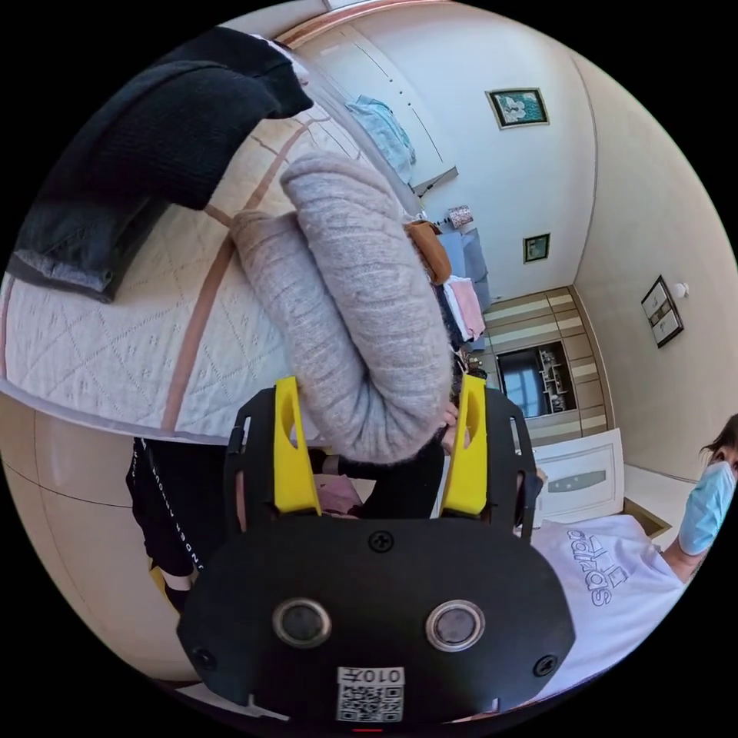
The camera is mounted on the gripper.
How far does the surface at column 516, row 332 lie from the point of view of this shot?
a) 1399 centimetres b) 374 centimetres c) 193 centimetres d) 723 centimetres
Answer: b)
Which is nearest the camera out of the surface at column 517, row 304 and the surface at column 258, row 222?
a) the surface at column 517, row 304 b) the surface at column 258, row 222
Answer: b)
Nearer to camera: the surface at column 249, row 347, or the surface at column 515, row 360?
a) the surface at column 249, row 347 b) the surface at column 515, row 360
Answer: a)
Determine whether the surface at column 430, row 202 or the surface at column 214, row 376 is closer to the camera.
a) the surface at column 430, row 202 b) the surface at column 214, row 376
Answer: b)
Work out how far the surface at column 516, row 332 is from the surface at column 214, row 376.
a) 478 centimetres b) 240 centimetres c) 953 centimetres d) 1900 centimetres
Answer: a)
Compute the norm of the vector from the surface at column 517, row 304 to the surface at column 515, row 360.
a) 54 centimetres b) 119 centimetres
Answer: b)
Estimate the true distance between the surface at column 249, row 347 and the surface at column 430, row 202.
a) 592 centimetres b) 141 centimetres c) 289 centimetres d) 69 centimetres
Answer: c)
